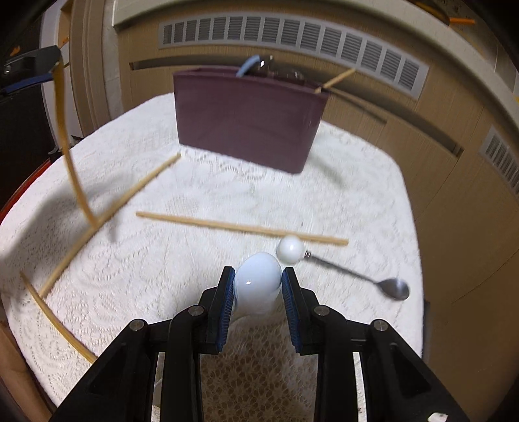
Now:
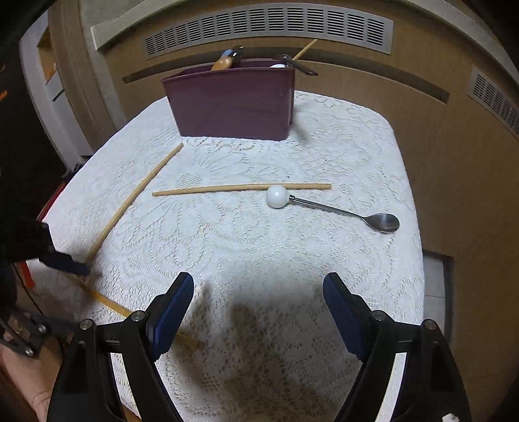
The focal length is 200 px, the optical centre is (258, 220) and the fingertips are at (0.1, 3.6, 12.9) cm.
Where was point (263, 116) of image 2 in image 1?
[281, 143]
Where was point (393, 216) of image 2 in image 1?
[405, 282]
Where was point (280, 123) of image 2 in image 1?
[300, 156]
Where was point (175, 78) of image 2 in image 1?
[188, 75]
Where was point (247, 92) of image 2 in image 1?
[269, 111]
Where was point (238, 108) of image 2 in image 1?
[253, 127]
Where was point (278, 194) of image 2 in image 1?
[294, 249]
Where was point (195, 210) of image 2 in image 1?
[187, 248]
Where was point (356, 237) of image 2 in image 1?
[368, 305]
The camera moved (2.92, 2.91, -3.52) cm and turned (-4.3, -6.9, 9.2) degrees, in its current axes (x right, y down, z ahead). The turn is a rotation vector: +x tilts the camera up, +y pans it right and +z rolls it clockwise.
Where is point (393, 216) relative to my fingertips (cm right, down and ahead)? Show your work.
Same point in image 1: (405, 282)
Lens distortion: too large to triangulate
Estimated depth ≈ 16.7 cm
Right of the camera ≈ 13.6 cm
Down from the camera ≈ -0.4 cm
From the fingertips = (right, down, depth) - fingertips = (13.6, -0.4, 16.7) - (0.1, 3.6, 12.9) = (13.5, -4.0, 3.8) cm
Between the fingers? no
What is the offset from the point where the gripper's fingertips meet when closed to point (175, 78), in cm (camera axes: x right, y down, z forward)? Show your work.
Same point in image 1: (188, 75)
Lens distortion: too large to triangulate
Estimated depth ≈ 20.5 cm
Right of the camera ≈ -11.4 cm
Down from the camera ≈ -19.4 cm
From the fingertips = (right, down, depth) - fingertips = (-11.4, -19.4, 20.5) - (0.1, 3.6, 12.9) = (-11.5, -23.0, 7.6) cm
Between the fingers? no
